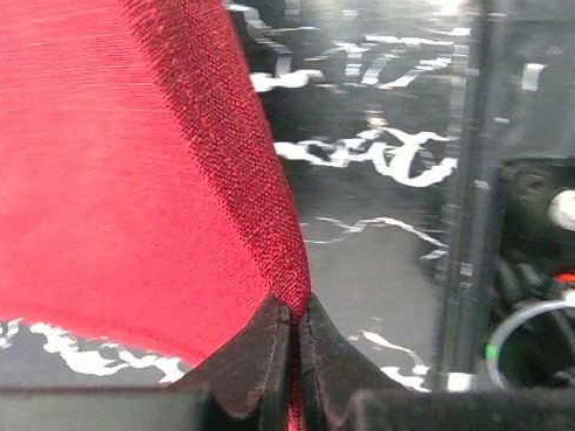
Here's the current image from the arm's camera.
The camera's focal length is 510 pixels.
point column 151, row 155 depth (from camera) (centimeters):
24.7
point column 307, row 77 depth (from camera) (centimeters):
23.1
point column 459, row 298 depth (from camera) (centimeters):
26.7
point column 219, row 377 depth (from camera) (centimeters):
8.1
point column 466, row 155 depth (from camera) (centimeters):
23.9
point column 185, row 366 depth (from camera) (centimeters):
30.0
